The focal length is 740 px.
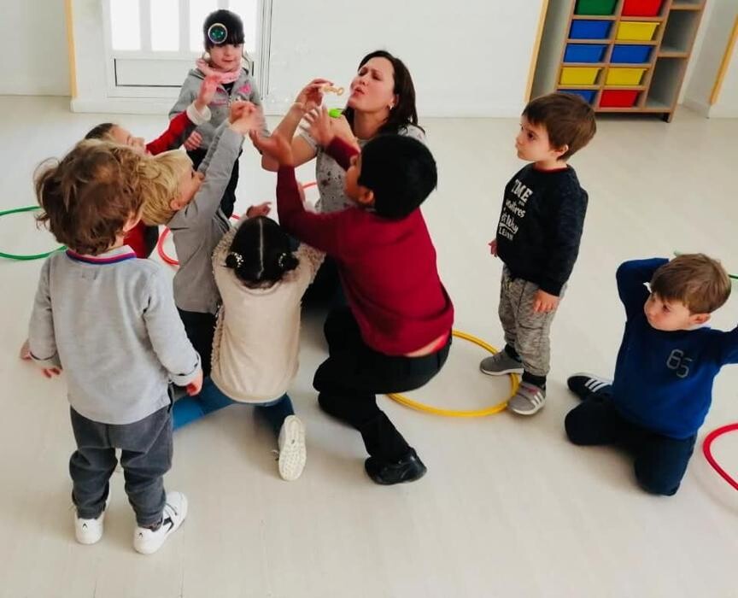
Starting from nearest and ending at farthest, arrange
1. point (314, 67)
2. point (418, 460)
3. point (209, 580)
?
point (209, 580)
point (418, 460)
point (314, 67)

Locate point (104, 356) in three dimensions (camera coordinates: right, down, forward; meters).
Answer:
(-0.48, 0.10, 1.34)

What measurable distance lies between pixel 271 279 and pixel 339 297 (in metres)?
0.77

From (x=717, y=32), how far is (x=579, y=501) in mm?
4026

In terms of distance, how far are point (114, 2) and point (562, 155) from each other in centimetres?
291

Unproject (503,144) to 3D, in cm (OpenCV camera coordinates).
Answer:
(75, -86, 415)

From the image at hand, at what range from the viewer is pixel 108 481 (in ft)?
5.21

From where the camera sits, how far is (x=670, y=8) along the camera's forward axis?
4.47 m

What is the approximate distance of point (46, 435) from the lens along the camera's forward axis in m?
1.87

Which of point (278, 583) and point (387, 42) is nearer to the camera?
point (278, 583)

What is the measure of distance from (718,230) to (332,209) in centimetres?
206

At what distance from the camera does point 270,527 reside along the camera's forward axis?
1.68 metres

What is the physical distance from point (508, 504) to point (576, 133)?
0.93 meters

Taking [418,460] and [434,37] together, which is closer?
[418,460]

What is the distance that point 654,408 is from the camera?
1.87m

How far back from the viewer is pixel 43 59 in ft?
13.2

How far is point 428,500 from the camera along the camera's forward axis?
181cm

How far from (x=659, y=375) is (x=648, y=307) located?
174mm

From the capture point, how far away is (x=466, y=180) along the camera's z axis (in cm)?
362

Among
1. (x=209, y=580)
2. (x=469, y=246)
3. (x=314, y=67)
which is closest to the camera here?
(x=209, y=580)

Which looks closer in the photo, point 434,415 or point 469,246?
point 434,415

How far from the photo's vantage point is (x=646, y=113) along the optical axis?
4812 millimetres

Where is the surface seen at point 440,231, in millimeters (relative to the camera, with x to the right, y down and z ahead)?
(297, -279, 3096)
